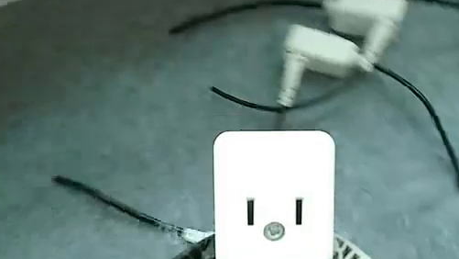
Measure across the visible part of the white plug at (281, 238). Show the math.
Physical size: about 3.2 cm
Edge pixels: (215, 238), (333, 238)
Size in the image = 333 - 215 = 118 px
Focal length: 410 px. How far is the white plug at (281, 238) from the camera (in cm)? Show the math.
Distance = focal length * physical size / size in the image = 410 * 3.2 / 118 = 11.1 cm
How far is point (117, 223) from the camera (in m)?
0.333
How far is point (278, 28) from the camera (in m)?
0.343
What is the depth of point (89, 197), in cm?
34.1
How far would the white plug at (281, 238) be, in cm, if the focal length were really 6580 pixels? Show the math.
Distance = focal length * physical size / size in the image = 6580 * 3.2 / 118 = 178.4 cm
